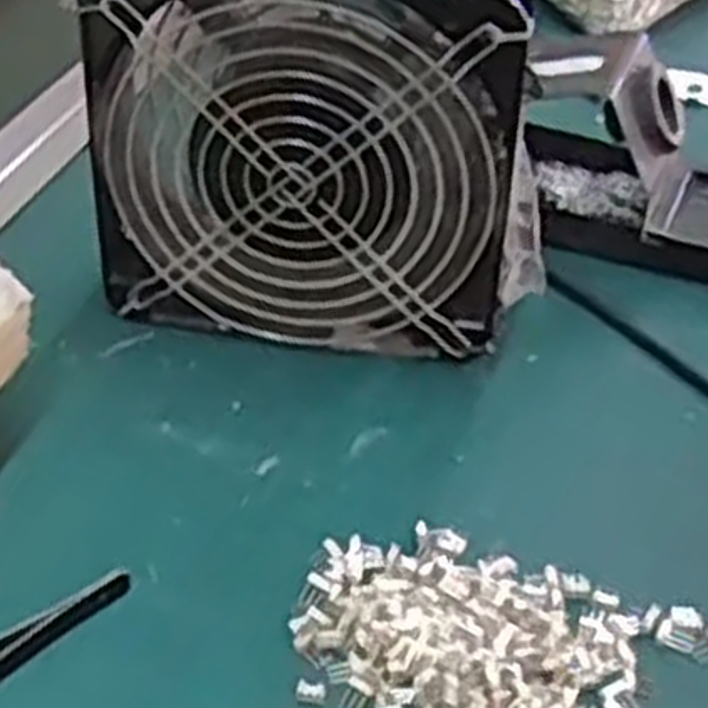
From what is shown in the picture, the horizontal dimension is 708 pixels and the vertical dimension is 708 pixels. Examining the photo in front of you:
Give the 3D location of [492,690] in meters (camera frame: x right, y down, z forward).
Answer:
(0.039, 0.094, 0.381)

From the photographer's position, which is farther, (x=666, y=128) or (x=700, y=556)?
(x=666, y=128)

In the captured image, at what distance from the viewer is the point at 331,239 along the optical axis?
46.8 centimetres

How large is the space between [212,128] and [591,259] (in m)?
0.183

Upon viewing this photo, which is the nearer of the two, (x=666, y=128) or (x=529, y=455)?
(x=529, y=455)

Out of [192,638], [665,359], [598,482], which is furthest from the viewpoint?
[665,359]

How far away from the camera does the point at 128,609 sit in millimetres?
407

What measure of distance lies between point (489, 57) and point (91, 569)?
0.205 meters

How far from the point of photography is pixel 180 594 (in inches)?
16.23

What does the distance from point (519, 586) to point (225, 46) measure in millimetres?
197

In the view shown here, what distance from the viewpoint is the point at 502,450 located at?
465mm

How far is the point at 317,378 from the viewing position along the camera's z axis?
49.4 centimetres

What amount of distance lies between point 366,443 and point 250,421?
4.2cm

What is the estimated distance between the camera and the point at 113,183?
47.3cm

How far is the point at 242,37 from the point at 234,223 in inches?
2.86

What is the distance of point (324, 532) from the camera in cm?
43.1

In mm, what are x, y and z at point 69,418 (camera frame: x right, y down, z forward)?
(-101, 23, 464)

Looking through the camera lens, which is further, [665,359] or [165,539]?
[665,359]

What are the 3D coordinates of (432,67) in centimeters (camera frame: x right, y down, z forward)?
(2.5, -9.2, 42.3)

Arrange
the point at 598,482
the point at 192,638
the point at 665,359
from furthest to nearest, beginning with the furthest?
1. the point at 665,359
2. the point at 598,482
3. the point at 192,638

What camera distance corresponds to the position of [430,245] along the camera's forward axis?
46.7 cm

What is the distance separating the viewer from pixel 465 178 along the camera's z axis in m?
0.450

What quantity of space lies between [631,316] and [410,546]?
0.157m
